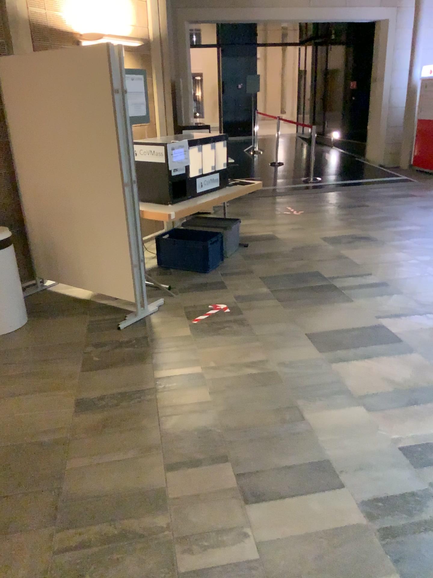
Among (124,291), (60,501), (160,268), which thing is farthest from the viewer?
(160,268)

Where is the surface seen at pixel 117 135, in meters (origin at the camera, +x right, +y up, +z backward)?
(-0.67, 1.00, -3.24)

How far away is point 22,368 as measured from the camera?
3.10 metres

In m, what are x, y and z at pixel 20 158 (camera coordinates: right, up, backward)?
(-1.60, 1.02, -3.91)

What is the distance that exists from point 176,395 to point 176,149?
7.88ft

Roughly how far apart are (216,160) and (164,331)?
6.87 ft

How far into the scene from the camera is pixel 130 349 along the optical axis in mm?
3266

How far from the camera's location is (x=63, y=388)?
2.85 m

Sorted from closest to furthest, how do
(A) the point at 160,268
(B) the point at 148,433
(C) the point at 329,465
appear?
(C) the point at 329,465, (B) the point at 148,433, (A) the point at 160,268

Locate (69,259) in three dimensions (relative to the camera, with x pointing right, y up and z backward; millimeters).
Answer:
(-1218, 192, -3996)

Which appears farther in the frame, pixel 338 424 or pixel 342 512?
pixel 338 424

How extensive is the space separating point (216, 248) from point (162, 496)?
3.10 m

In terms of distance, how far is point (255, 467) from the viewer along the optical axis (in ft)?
7.12

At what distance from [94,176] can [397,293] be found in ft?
8.56

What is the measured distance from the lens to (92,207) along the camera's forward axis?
11.9ft

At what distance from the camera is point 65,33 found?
4316 millimetres

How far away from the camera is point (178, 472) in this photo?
216 cm

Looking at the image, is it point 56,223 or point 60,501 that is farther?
point 56,223

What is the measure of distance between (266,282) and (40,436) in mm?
2494

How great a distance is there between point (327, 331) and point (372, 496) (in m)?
1.52

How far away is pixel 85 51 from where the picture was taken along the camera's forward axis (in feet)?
10.4

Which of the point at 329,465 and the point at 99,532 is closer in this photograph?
the point at 99,532

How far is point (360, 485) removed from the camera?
2.05 meters
